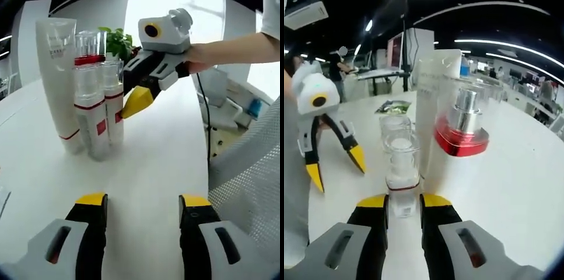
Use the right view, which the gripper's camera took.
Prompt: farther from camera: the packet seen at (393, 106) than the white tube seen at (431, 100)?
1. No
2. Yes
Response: 2. Yes

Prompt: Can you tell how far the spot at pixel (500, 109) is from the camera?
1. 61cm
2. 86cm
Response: 1. 61cm

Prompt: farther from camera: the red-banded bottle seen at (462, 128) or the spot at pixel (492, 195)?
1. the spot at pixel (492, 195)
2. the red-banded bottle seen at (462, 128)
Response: 1. the spot at pixel (492, 195)

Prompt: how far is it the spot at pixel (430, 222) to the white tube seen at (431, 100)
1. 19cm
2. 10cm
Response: 2. 10cm

